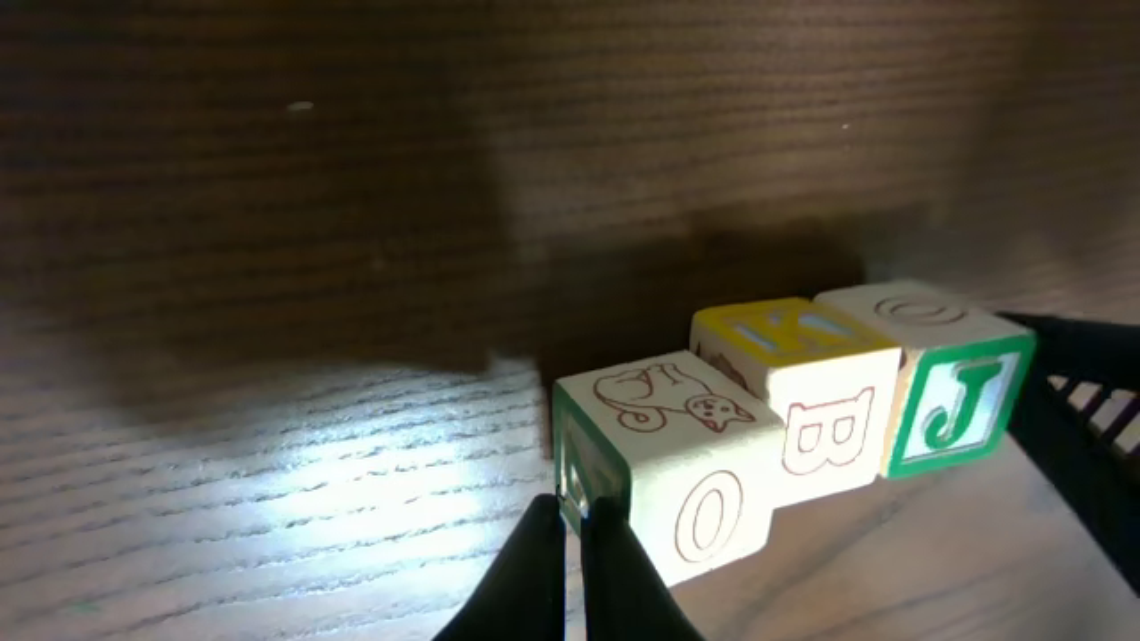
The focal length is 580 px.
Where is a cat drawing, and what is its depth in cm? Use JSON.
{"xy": [654, 390], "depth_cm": 10.4}
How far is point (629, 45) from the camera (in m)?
0.10
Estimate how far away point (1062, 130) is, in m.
0.15
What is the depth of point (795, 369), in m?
0.10
